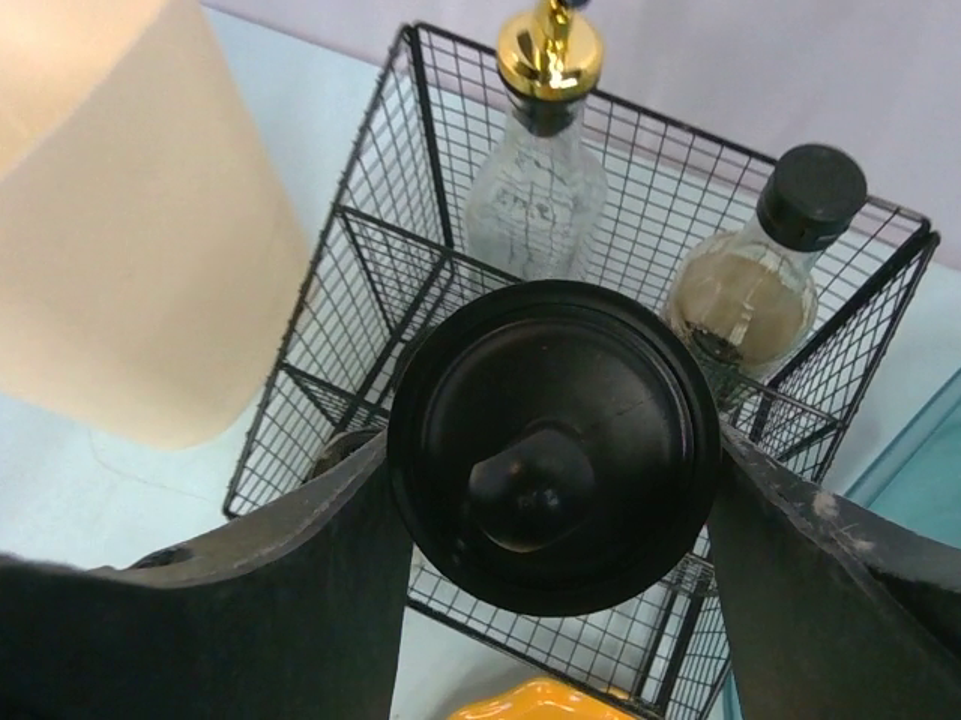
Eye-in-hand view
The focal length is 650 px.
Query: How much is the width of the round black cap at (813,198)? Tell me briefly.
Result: The width across the round black cap at (813,198) works out to 3.0 centimeters.
